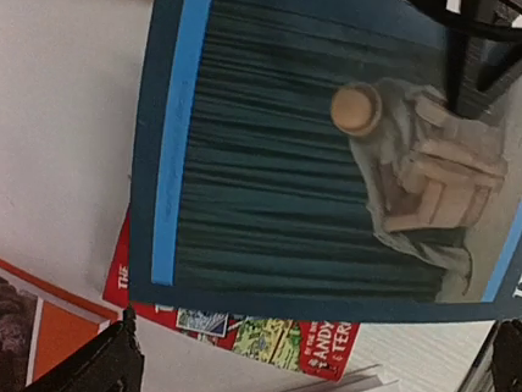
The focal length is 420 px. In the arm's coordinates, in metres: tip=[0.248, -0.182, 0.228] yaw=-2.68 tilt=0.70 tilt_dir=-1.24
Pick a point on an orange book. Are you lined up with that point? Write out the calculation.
Orange book: pixel (10, 326)
Going straight down, the gripper lands at: (289, 277)
Gap right in the picture ≈ -0.225 m
Gap up in the picture ≈ -0.057 m
Picture right, in the arm's axes = (cos(yaw), sin(yaw)) = (cos(-2.68), sin(-2.68)) = (-0.895, -0.445)
Picture up, in the arm's axes = (-sin(yaw), cos(yaw)) = (0.445, -0.895)
Move = gap right × picture right + gap up × picture up = -0.225 × (-0.895, -0.445) + (-0.057) × (0.445, -0.895) = (0.176, 0.151) m
New position = tip + move = (0.248, -0.182) + (0.176, 0.151) = (0.424, -0.031) m
Distance to move = √(0.176² + 0.151²) = 0.232 m
Lined up (within 0.02 m)? 0.232 ≥ 0.02, so no
